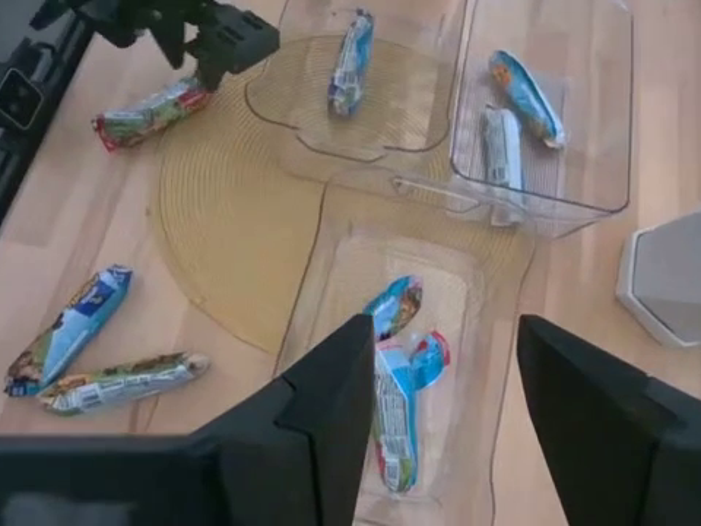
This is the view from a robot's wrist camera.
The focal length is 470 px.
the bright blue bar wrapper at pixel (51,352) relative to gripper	Left 12 inches, down 6 inches, forward 9 inches
